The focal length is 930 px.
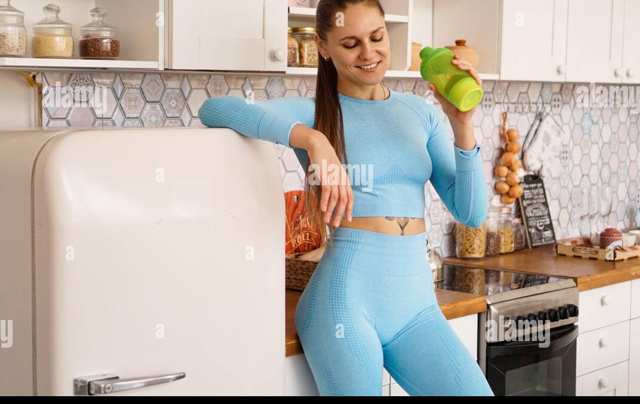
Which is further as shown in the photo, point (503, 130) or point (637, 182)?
point (637, 182)

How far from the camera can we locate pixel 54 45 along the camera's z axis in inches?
86.6

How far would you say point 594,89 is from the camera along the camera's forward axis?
13.9 ft

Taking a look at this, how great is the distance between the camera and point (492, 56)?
324 centimetres

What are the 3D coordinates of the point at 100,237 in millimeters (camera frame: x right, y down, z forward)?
(-392, 64, 1672)

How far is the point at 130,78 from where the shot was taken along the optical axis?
8.55ft

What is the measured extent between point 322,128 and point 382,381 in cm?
62

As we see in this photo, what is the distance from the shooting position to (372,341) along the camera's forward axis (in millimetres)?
2052

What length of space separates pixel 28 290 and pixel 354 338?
0.70 m

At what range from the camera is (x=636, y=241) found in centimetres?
381

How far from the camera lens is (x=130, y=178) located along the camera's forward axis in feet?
5.66

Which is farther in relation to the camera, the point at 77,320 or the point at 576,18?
the point at 576,18

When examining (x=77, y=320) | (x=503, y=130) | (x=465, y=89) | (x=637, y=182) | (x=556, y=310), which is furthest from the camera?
(x=637, y=182)

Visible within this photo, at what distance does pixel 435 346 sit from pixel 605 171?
2.53m

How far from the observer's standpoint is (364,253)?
2.12 meters

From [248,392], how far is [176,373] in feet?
0.67

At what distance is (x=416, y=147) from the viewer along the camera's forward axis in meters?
2.17

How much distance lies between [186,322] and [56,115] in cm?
88

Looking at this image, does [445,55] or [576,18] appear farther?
[576,18]

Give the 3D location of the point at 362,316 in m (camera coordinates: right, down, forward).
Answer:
(0.09, 0.26, 2.07)

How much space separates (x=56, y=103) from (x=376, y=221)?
921 mm

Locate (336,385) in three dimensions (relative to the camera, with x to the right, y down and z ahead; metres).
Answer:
(0.04, 0.40, 2.04)

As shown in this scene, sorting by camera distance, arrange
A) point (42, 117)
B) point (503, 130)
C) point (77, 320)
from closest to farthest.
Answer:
point (77, 320), point (42, 117), point (503, 130)
